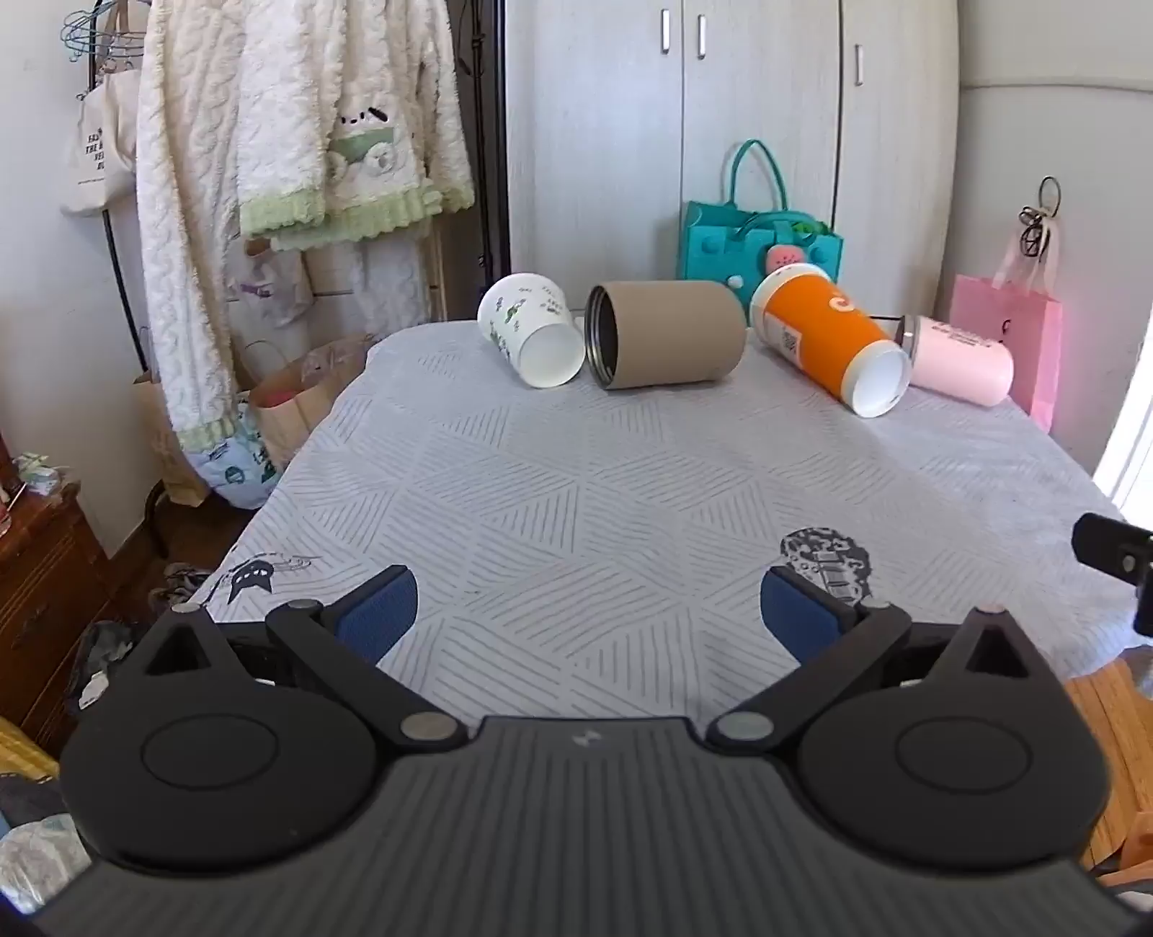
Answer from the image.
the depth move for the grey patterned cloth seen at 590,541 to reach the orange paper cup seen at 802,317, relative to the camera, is farther
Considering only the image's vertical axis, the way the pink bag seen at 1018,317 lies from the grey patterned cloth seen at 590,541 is up.
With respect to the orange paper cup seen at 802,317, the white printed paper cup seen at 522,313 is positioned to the left in the frame.
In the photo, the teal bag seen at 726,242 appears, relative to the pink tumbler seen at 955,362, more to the left.
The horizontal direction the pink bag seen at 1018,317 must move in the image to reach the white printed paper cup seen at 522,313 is left.
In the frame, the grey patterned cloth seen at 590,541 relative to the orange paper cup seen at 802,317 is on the left.
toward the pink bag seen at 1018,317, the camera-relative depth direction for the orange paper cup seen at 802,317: farther
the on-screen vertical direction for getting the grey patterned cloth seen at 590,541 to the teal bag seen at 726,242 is up
